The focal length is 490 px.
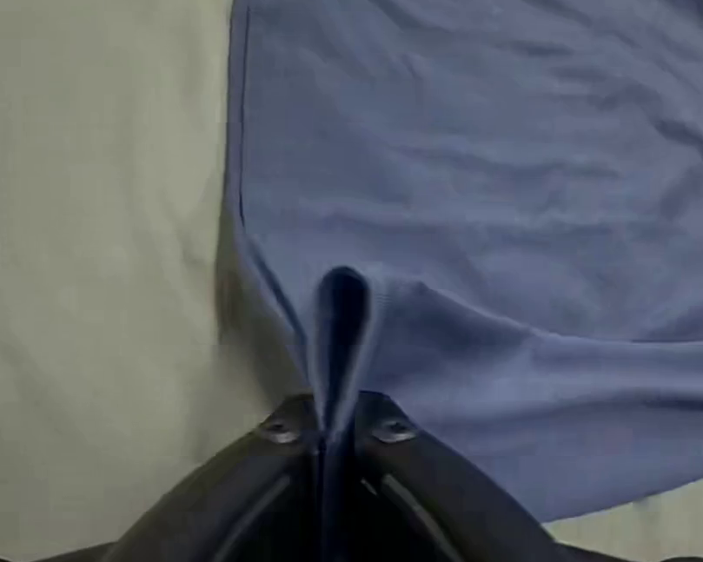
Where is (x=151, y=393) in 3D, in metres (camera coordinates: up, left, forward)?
(-0.041, 0.068, 0.162)

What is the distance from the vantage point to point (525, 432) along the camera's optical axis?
0.492 feet

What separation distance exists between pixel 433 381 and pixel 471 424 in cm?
1.9

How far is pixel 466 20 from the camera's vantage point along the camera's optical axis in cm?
26.8

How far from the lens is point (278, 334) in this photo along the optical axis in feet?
0.577

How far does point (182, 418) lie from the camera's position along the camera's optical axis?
0.530 ft

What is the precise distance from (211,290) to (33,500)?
0.331ft

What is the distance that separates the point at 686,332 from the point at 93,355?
0.260 metres

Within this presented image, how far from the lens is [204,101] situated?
211mm

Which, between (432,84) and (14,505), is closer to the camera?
(14,505)

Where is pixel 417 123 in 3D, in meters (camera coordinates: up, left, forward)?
(0.075, -0.033, 0.229)

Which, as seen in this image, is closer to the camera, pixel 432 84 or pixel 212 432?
pixel 212 432

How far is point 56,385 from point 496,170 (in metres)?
0.209

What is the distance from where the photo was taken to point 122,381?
6.30 inches

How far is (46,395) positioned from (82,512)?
4.2cm

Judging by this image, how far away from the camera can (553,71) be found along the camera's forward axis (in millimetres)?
267

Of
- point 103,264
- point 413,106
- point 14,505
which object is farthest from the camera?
point 413,106

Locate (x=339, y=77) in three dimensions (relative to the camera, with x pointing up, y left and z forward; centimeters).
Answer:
(10.0, 0.6, 22.9)

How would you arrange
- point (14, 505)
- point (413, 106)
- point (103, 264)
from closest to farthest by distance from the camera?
point (14, 505), point (103, 264), point (413, 106)

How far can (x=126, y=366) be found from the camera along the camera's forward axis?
162 mm

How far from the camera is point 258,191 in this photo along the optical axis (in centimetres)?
19.6

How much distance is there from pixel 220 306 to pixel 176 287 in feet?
0.058
